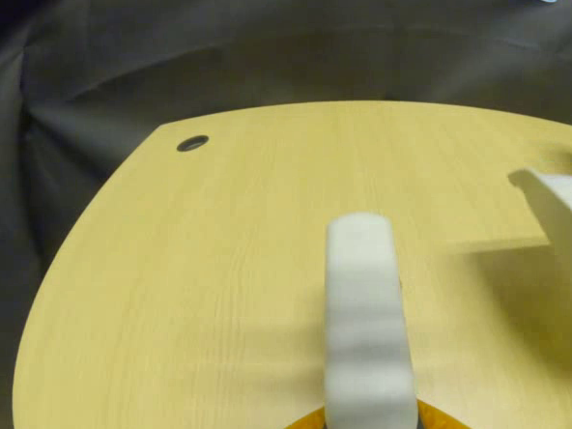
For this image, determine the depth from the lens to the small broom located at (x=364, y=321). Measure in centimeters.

About 11.0cm.

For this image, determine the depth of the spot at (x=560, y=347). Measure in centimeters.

About 14.2cm.

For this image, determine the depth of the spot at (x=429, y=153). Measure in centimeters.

About 37.7cm.

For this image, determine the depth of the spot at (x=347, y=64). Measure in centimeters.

About 50.8cm.

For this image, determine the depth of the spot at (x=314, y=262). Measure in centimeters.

About 25.7cm.

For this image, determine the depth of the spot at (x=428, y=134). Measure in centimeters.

About 42.1cm.

